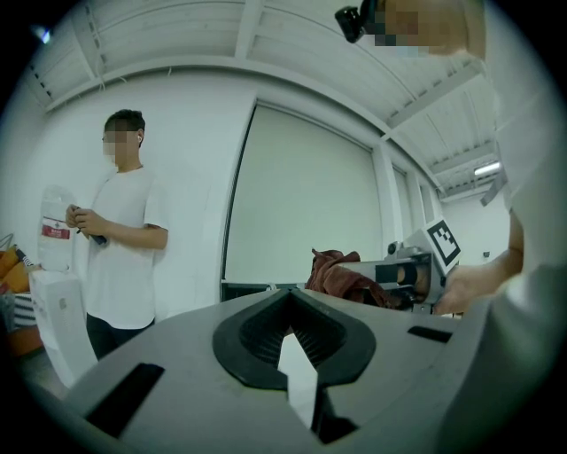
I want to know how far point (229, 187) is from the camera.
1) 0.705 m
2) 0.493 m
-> 1)
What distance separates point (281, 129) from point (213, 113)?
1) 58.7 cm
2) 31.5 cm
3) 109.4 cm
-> 1)
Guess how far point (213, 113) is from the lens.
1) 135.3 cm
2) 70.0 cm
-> 2)
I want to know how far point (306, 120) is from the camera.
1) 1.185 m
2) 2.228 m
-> 1)
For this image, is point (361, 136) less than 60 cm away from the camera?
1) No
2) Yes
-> 1)
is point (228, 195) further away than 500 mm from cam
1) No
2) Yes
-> 2)
